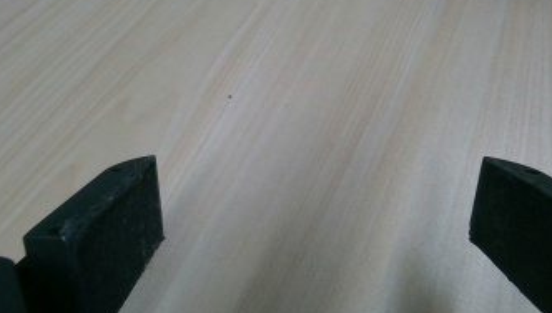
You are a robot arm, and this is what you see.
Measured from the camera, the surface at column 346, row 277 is 12.3 centimeters away.
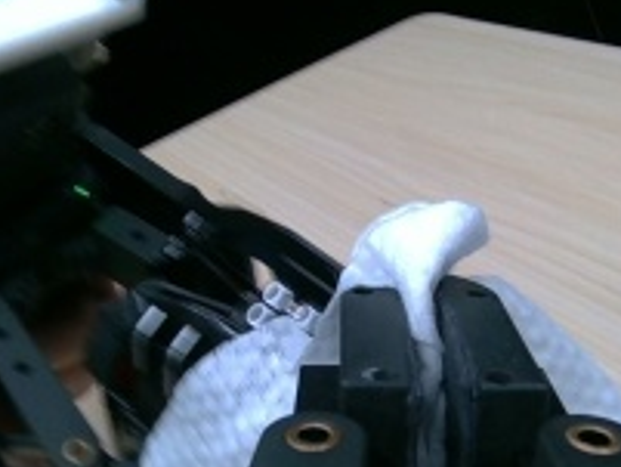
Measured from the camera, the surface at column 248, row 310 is 16.3 centimeters away.
